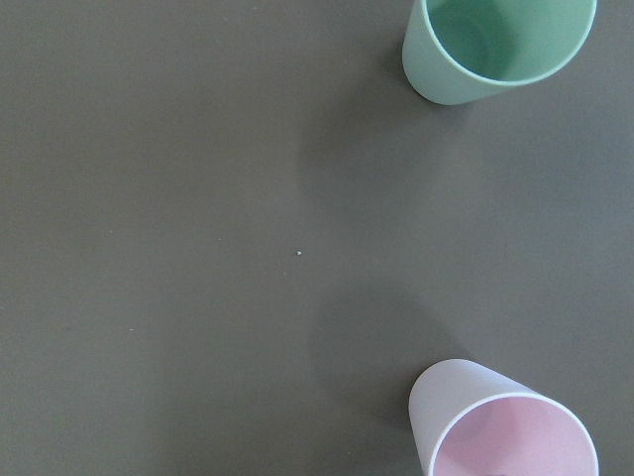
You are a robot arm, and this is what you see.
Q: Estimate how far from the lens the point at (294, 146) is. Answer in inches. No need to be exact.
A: The depth is 11 inches.
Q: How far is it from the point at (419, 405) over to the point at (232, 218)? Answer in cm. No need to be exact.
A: Best guess: 15 centimeters.
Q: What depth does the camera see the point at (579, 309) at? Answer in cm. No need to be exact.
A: It's 28 centimeters away.
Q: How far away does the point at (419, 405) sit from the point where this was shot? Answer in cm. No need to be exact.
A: Depth: 25 centimeters.
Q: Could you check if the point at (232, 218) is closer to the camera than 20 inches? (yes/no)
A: yes
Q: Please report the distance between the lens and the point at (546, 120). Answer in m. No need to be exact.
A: The camera is 0.28 meters from the point at (546, 120).
